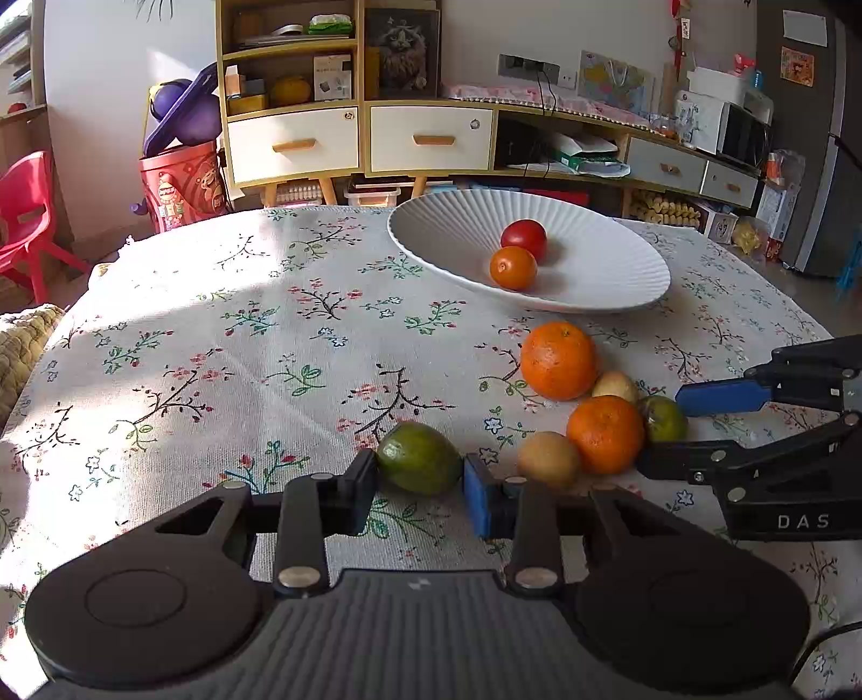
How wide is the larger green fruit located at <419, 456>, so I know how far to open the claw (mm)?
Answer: 33
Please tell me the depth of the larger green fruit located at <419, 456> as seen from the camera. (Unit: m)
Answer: 0.143
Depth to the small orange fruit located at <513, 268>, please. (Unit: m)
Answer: 0.258
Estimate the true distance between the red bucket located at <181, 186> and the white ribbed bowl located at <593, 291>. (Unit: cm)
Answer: 112.8
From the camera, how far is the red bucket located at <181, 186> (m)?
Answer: 0.911
